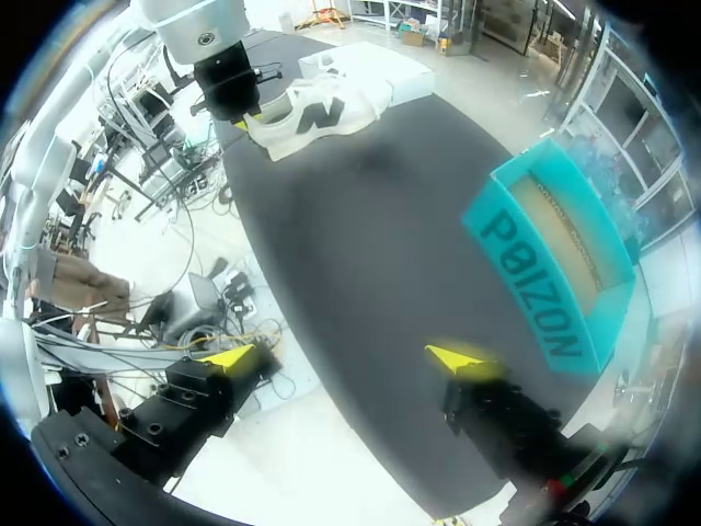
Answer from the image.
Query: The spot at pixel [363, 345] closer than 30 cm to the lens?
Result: No.
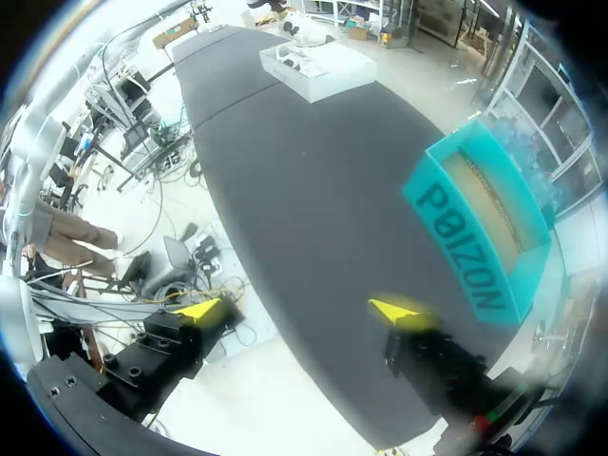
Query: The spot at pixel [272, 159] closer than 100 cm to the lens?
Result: Yes.
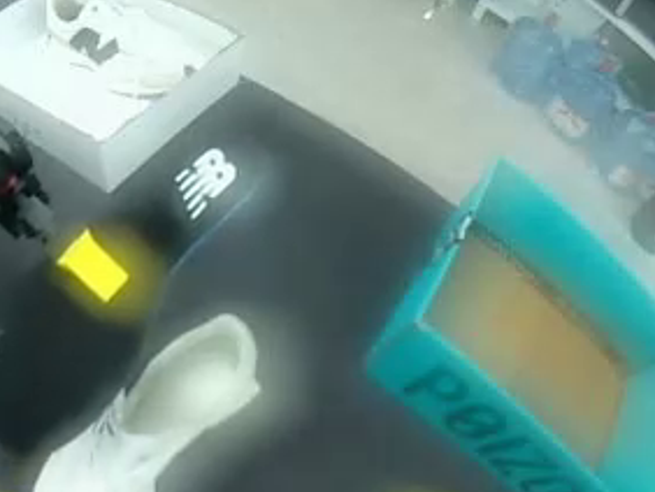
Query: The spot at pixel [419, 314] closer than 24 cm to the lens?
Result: No.
